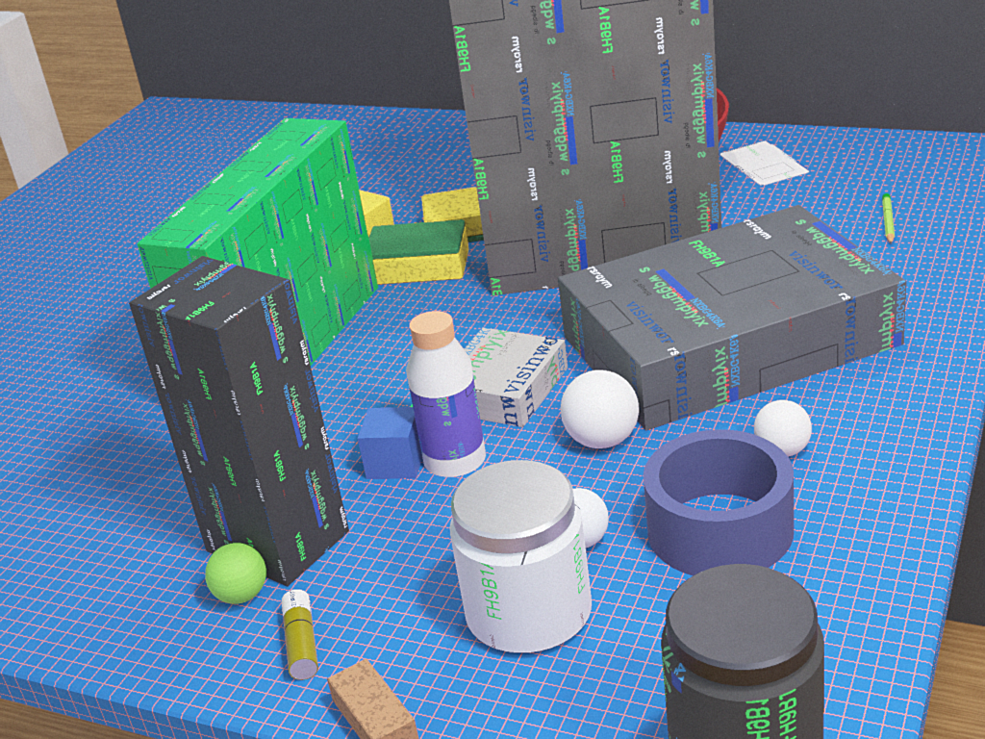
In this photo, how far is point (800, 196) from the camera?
1.305 m

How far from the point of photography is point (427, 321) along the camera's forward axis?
38.01 inches

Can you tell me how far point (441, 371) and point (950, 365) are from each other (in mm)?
392

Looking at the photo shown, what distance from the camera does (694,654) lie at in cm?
66.8

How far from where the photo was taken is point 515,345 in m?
1.095

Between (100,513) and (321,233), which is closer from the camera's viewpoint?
(100,513)

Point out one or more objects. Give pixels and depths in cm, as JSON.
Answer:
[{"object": "block", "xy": [390, 444], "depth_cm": 99.8}]

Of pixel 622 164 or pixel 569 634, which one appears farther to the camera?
pixel 622 164

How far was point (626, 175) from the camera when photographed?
1.161 metres

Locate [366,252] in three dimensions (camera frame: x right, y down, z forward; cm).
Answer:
(-11.2, -10.4, 123.1)

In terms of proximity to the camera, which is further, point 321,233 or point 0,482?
point 321,233

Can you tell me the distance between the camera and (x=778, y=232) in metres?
1.132

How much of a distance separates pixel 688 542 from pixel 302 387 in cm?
26.6

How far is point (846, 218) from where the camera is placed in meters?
1.258

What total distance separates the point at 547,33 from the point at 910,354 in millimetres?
378

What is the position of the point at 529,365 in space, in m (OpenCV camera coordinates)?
(0.029, -0.003, 1.069)

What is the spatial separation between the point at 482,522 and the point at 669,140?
1.520ft

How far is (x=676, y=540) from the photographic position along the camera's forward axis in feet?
2.888
